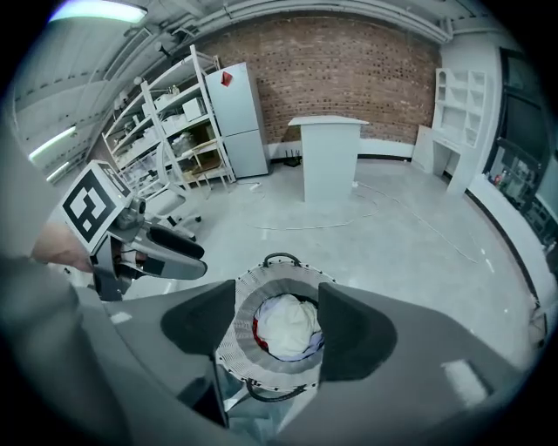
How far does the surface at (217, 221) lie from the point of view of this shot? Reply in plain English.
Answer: The camera depth at the surface at (217, 221) is 1.29 metres.
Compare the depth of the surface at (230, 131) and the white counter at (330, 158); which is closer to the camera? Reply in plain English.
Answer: Of the surface at (230, 131) and the white counter at (330, 158), the camera is closer to the white counter at (330, 158).
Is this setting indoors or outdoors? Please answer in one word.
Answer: Indoors
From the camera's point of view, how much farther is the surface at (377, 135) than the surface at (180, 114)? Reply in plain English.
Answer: The surface at (377, 135) is farther from the camera than the surface at (180, 114) by 0.40 metres.
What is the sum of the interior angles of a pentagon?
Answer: 540 degrees
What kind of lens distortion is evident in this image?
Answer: Strong fisheye distortion
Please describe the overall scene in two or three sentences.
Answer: A woven basket with dark handles, containing crumpled fabric, stands in the foreground between dark gripper fingers. Behind it is a spacious room with a pale floor, a tall white stand, shelving and a refrigerator set near a brick wall. Another gripper-like device bearing a black-and-white square marker is visible on the left.
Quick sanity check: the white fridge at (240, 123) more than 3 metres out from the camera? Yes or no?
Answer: No
